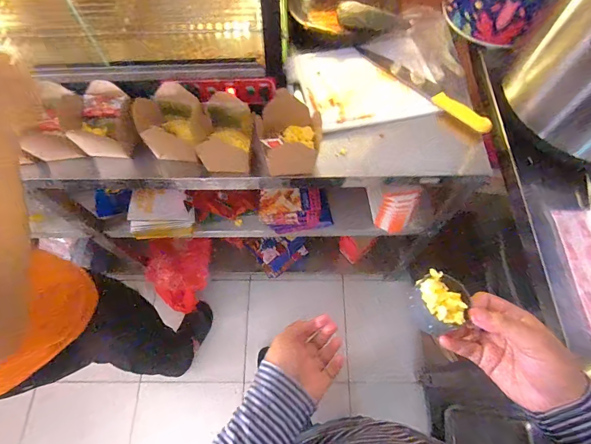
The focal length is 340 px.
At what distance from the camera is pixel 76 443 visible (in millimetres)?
1534

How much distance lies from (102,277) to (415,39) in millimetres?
1245

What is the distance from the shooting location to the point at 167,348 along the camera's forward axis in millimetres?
1333

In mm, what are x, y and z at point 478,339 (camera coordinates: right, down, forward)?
(192, 123, 359)

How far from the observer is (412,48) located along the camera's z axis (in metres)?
0.864

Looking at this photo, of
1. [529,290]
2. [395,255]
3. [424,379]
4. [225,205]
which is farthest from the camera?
[395,255]

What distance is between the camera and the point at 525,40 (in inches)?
31.45

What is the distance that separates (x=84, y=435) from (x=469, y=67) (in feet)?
6.833

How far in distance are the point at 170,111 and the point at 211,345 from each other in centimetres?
103.3

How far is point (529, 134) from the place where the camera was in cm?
75.0

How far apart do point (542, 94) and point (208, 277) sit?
122.8 centimetres

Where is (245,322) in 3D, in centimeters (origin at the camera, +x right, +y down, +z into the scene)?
(-21.5, 43.4, 148.1)

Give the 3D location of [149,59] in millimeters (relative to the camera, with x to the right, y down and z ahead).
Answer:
(-296, -330, 696)

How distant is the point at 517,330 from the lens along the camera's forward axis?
302 millimetres

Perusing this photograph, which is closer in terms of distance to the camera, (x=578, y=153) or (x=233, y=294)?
(x=578, y=153)

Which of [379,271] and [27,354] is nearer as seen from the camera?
[27,354]

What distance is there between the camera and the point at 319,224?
969 millimetres

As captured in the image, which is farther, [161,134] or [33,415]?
[33,415]

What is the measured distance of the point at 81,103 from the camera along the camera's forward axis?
72.0 cm

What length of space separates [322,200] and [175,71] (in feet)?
1.603

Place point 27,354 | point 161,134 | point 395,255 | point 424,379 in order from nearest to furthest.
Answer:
point 27,354 → point 161,134 → point 424,379 → point 395,255

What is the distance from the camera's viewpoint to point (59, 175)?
763 millimetres

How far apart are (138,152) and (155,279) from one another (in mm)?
719
